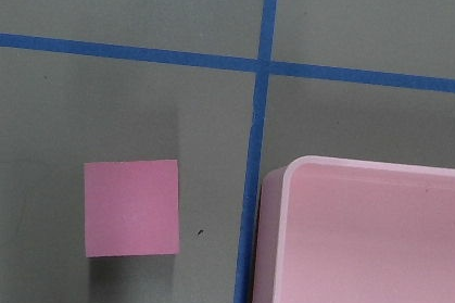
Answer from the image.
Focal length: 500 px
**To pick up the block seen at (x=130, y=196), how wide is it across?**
Probably around 6 cm.

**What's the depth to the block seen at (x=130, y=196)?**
The block seen at (x=130, y=196) sits about 32 cm away.

